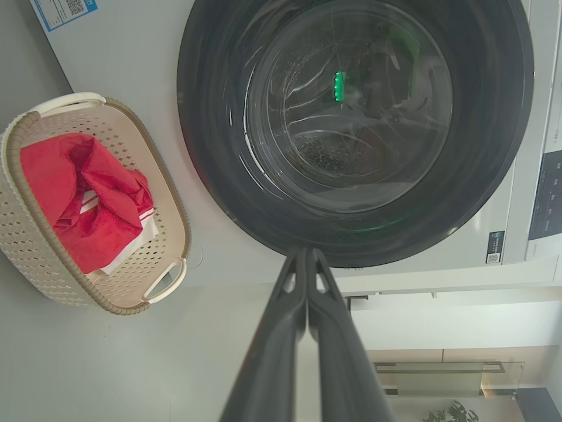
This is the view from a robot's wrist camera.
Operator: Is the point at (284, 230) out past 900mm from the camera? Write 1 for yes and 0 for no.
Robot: 0
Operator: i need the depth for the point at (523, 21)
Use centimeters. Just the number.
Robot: 28.4
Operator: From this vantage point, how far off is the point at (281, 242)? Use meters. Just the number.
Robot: 0.494
